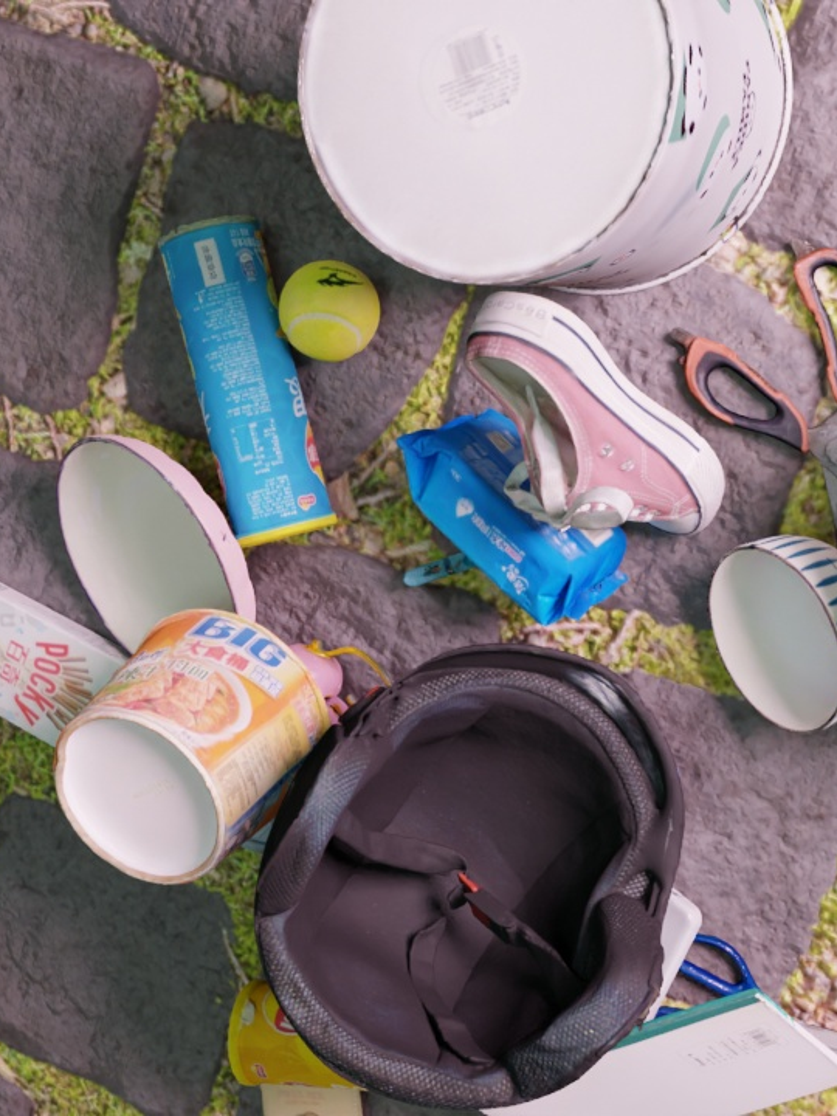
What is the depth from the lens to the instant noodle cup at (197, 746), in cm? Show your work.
Opposite edges: (265, 628), (108, 863)
True size across the view ≈ 17.5 cm
Size in pixels = √((265 − 108)² + (863 − 628)²) = 283 px
Focal length ≈ 1420 px
Depth = focal length × true size ÷ size in pixels = 1420 × 17.5 ÷ 283 = 87.8 cm
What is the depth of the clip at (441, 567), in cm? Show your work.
Opposite edges: (402, 582), (469, 560)
True size across the view ≈ 4.7 cm
Size in pixels = √((469 − 402)² + (582 − 560)²) = 71 px
Depth = focal length × true size ÷ size in pixels = 1420 × 4.7 ÷ 71 = 94.0 cm
